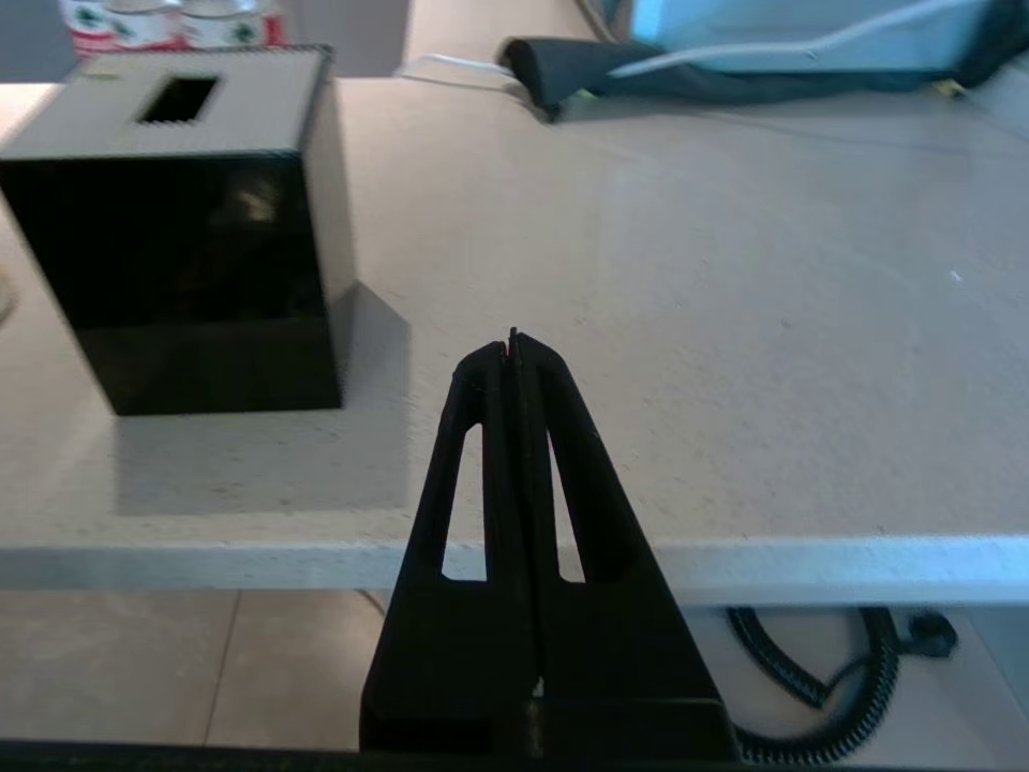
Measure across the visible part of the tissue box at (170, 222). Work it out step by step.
Physical span ≈ 18.5 cm
Edge pixels: (163, 54), (179, 412)
Span in the image = √((179 − 163)² + (412 − 54)²) = 358 px
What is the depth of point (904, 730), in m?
0.610
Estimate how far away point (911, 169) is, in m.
0.559
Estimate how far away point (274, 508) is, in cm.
33.3
